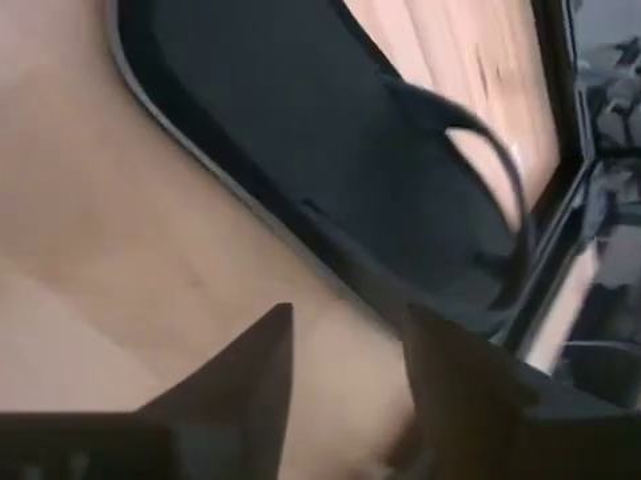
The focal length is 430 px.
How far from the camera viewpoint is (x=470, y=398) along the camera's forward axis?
2.77 inches

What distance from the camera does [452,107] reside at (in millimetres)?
188

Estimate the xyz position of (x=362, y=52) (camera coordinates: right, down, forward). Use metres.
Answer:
(0.017, -0.075, 0.173)

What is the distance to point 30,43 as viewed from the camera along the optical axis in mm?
118

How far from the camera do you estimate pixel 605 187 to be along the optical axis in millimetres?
415

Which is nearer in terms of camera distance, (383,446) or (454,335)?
(454,335)

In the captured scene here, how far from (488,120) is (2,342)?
29.2cm

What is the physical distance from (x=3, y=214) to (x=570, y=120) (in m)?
0.402

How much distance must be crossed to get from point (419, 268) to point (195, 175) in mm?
114

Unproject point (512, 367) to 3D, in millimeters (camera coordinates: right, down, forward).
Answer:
(32, 21, 71)

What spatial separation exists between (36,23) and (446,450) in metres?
0.148

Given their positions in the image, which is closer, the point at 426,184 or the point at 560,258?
the point at 426,184

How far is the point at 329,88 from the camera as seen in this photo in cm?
16.4

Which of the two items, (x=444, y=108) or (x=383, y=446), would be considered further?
(x=383, y=446)

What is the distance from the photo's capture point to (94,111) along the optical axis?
0.431ft

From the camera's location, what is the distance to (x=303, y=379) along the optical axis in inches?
8.05

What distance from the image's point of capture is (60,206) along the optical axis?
128mm

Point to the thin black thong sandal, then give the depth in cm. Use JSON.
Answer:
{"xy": [330, 160], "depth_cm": 16.8}
